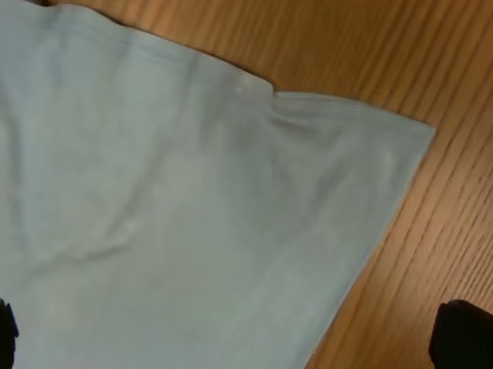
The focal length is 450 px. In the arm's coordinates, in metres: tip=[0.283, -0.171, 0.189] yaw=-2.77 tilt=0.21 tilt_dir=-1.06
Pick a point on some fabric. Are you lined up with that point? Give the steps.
Fabric: pixel (40, 161)
Spot straight below the gripper: (233, 145)
Error right in the image: about -0.126 m
Error up in the image: about -0.013 m
Image right, in the arm's axes = (cos(yaw), sin(yaw)) = (cos(-2.77), sin(-2.77)) = (-0.932, -0.363)
Image up, in the arm's axes = (-sin(yaw), cos(yaw)) = (0.363, -0.932)
Move = error right * image right + error up * image up = -0.126 * (-0.932, -0.363) + (-0.013) * (0.363, -0.932) = (0.113, 0.058) m
Target = tip + move = (0.283, -0.171) + (0.113, 0.058) = (0.396, -0.113) m
Distance to move = sqrt(0.113^2 + 0.058^2) = 0.127 m
Lined up (within 0.02 m)? 0.127 >= 0.02, so no
